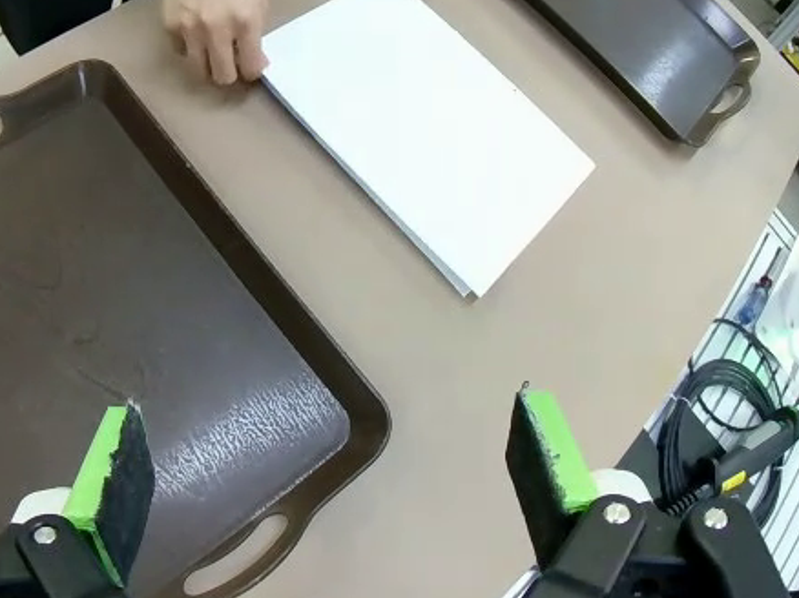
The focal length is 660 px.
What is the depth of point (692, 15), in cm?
74.9
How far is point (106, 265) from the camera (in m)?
0.472
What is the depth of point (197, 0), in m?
0.506
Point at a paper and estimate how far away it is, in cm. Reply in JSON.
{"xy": [460, 159], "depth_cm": 57.9}
